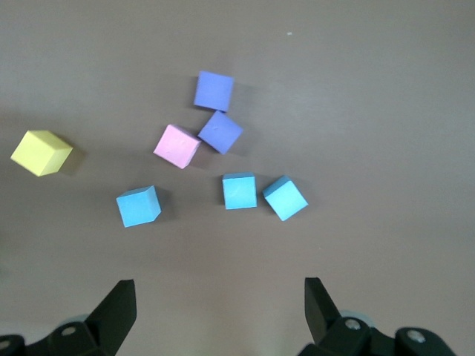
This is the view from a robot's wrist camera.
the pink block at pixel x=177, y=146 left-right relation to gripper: Left
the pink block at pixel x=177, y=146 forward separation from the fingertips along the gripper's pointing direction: 38.1 cm
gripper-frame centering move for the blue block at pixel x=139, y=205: Left by 17.8 cm; down by 3.6 cm
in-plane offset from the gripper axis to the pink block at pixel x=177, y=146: Left by 10.1 cm; up by 7.7 cm
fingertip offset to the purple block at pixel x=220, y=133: Left by 2.1 cm; up by 10.1 cm; forward by 37.9 cm
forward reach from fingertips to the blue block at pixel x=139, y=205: 38.6 cm
